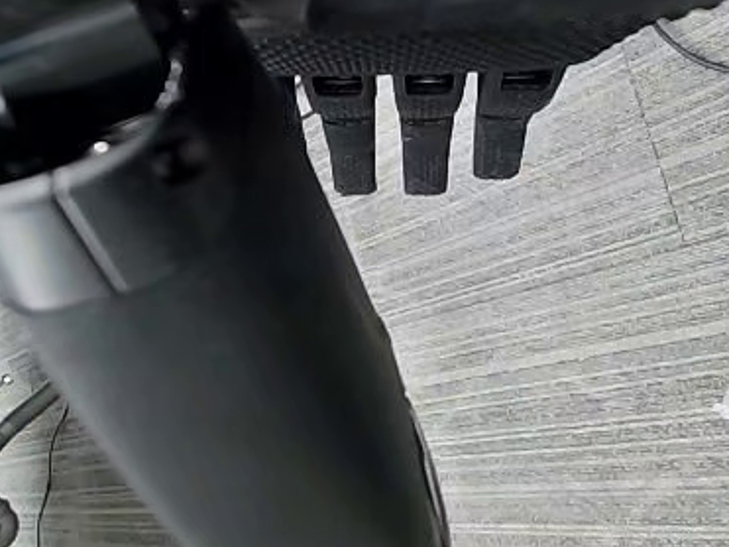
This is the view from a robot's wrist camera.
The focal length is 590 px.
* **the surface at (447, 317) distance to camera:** 79 cm
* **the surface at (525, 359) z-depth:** 71 cm
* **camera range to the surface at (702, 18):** 55 cm
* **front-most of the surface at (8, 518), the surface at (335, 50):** the surface at (335, 50)
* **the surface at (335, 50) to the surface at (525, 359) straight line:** 68 cm
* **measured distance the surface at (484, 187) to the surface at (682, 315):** 27 cm
